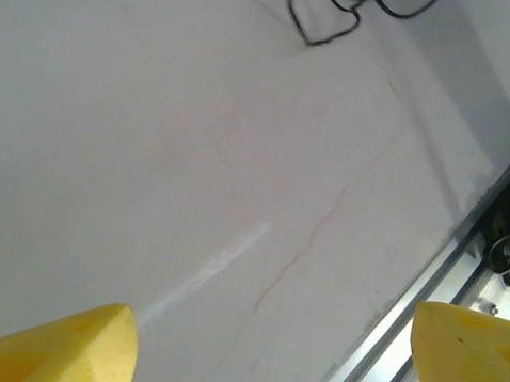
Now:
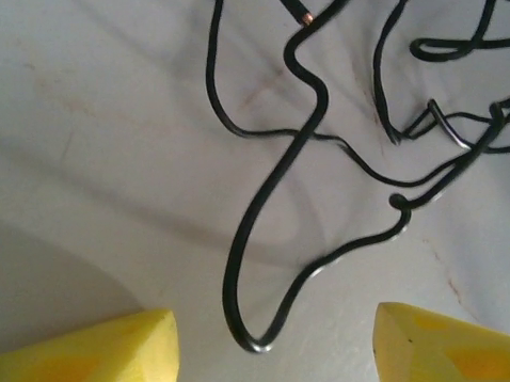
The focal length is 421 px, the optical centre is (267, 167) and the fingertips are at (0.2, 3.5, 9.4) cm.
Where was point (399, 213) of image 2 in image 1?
[354, 21]
